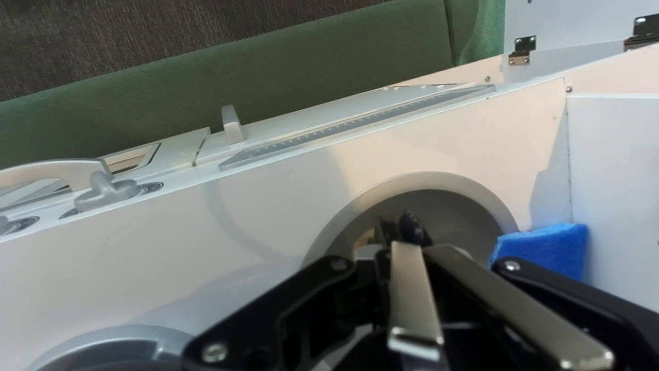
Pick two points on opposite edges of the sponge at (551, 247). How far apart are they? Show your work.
Actual span ≈ 6.1 cm
Edge pixels: (498, 238), (586, 253)
Span in the image = √((586 - 498)² + (253 - 238)²) = 89 px
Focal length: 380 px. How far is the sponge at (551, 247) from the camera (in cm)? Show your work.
Depth = focal length · actual span / span in the image = 380 · 6.1 / 89 = 26.0 cm
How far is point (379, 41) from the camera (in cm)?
61.8
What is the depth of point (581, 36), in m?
0.503
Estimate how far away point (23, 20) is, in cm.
83.3
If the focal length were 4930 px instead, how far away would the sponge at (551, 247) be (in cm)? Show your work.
Depth = focal length · actual span / span in the image = 4930 · 6.1 / 89 = 337.9 cm
